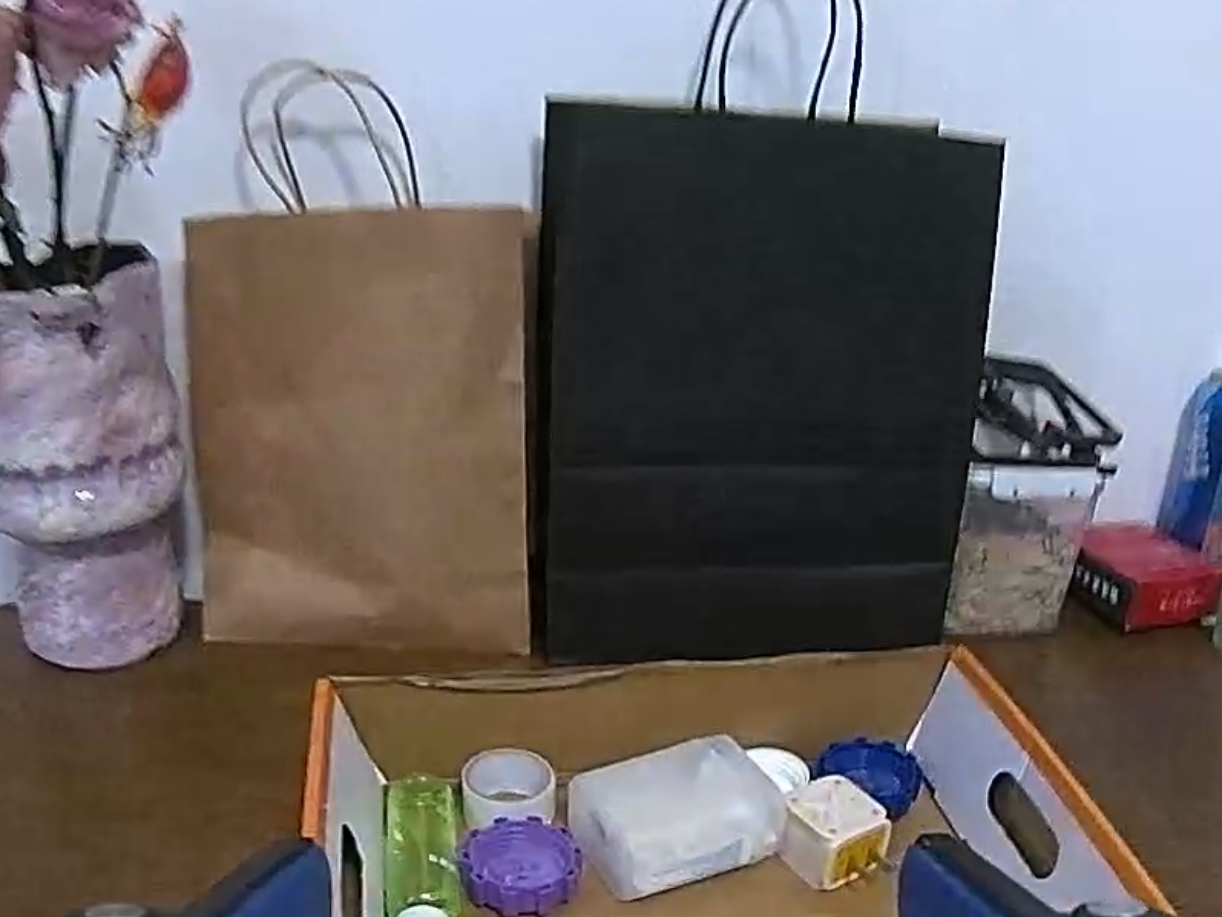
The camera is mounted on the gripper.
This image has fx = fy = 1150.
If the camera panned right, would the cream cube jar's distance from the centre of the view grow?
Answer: no
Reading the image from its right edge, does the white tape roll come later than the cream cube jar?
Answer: yes
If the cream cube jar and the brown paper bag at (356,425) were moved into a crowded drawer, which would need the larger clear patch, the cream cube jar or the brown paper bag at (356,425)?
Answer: the brown paper bag
